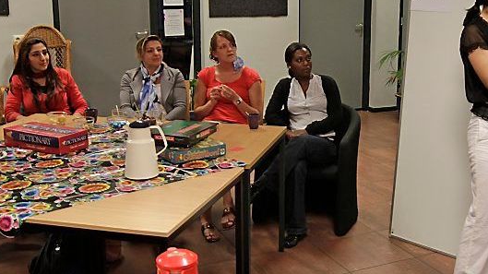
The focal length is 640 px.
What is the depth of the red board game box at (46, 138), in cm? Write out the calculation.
Edges: (3, 132), (89, 143)
True span: about 39.8 cm
Span in pixels = sqrt((89 - 3)^2 + (143 - 132)^2) = 87 px
Distance from the camera = focal length * true span / span in pixels = 640 * 39.8 / 87 = 292.8 cm
